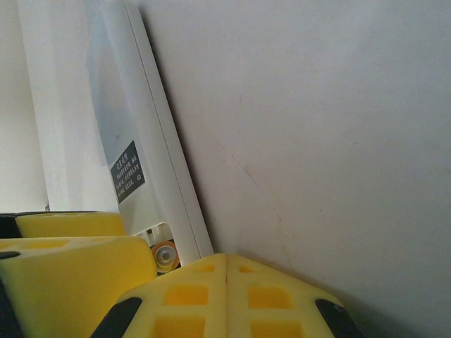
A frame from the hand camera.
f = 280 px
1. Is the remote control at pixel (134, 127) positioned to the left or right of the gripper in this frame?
The remote control at pixel (134, 127)? left.
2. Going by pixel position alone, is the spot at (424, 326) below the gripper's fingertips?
Yes.
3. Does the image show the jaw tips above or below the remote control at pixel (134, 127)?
The jaw tips appear below the remote control at pixel (134, 127) in the image.
